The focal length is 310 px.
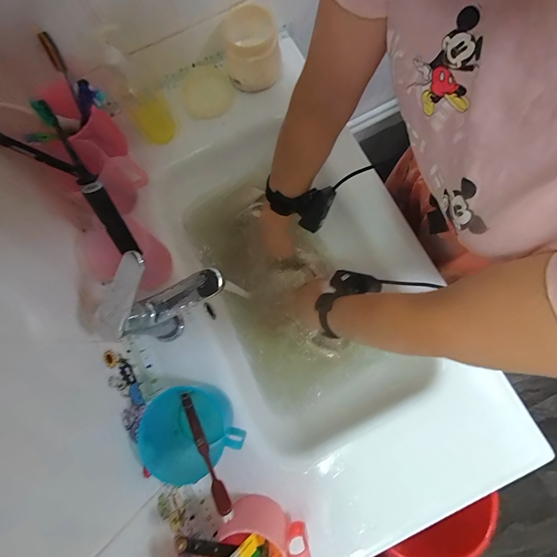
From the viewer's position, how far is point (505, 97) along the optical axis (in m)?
0.18

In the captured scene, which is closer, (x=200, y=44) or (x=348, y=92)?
(x=348, y=92)

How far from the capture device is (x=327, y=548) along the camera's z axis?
0.40m

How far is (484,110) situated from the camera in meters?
0.20

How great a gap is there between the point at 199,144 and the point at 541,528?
1.62 meters

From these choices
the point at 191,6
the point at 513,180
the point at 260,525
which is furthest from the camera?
the point at 191,6

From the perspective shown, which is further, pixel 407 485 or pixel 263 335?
pixel 263 335

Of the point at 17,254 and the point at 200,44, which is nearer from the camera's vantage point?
the point at 17,254

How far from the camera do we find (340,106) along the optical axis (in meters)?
0.34

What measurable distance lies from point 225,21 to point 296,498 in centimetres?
74.0

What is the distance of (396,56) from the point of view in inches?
9.85

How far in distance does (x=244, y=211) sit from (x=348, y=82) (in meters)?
0.32

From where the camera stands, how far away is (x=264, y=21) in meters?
0.54

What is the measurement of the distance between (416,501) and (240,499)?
0.24 m

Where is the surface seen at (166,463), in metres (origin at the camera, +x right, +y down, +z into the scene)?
(-0.130, 0.214, 0.356)

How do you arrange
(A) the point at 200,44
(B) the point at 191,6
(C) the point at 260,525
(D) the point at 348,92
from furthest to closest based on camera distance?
(A) the point at 200,44 > (B) the point at 191,6 > (C) the point at 260,525 > (D) the point at 348,92

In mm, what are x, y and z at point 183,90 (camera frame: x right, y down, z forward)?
(-179, -353, 576)

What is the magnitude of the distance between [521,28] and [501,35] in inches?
0.44

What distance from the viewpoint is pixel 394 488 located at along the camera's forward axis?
1.395ft

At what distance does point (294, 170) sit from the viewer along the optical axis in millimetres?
408

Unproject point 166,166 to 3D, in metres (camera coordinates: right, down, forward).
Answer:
(-0.196, -0.196, 0.538)

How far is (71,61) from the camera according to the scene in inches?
17.01

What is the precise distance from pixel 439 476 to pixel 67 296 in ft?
1.98
